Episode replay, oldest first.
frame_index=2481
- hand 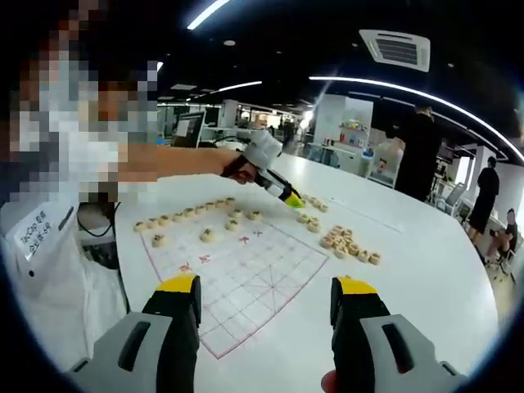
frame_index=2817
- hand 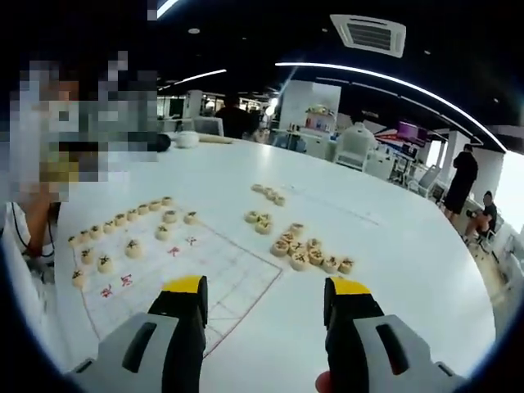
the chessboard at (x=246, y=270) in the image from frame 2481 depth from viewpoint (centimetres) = 24.6
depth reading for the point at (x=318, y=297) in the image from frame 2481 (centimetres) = 20.7
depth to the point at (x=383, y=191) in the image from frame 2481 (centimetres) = 76.2
